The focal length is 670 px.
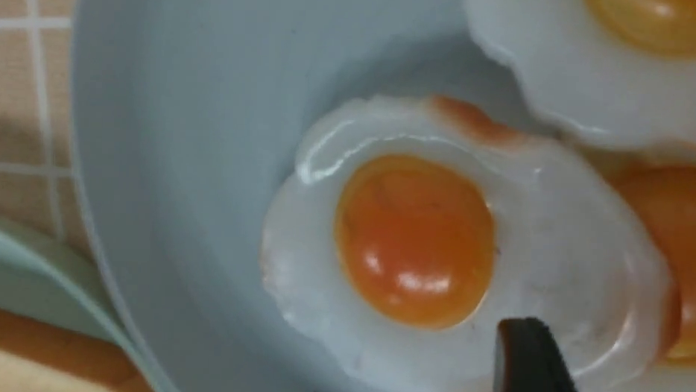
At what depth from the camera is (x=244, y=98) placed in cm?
15.8

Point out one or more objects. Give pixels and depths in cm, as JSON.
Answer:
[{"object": "grey-blue plate", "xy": [174, 150], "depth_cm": 16.8}]

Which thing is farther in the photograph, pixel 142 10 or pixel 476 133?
pixel 142 10

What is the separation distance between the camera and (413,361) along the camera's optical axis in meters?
0.144

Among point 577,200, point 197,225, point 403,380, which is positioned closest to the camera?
point 577,200

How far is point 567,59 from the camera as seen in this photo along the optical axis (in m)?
0.123

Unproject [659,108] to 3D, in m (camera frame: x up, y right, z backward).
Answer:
(0.016, 0.055, -0.120)

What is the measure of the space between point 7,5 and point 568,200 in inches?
5.97

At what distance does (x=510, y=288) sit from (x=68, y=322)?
0.129 m

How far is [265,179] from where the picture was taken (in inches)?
6.15

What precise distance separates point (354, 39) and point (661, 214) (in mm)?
71

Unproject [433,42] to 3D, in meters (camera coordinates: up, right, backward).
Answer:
(0.031, 0.017, -0.138)

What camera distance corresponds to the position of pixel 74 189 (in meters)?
0.187

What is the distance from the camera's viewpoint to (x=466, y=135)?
0.131 m

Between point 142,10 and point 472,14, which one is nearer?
point 472,14

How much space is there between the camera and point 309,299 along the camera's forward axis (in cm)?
15.1

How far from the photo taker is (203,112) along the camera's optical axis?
6.42 inches

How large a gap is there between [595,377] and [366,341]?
0.157ft
